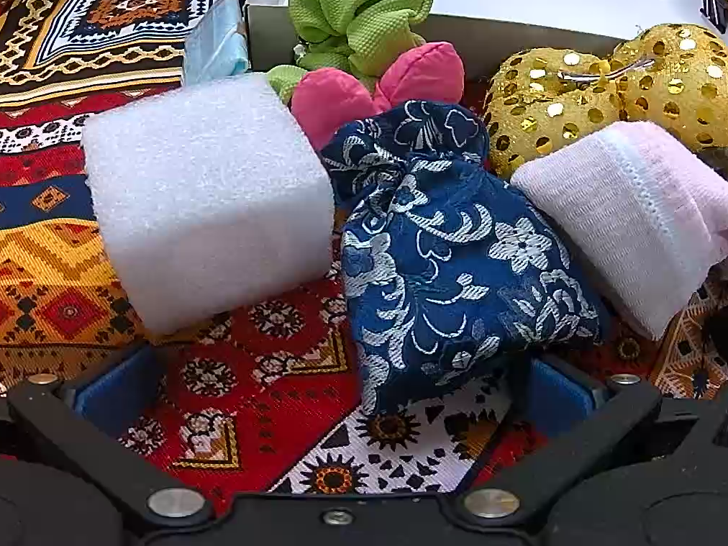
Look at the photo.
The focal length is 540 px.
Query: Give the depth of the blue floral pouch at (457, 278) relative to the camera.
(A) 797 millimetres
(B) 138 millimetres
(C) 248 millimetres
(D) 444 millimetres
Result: B
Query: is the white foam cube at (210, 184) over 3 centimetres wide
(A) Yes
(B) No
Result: A
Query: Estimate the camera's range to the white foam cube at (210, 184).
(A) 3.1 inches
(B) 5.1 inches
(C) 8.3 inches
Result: B
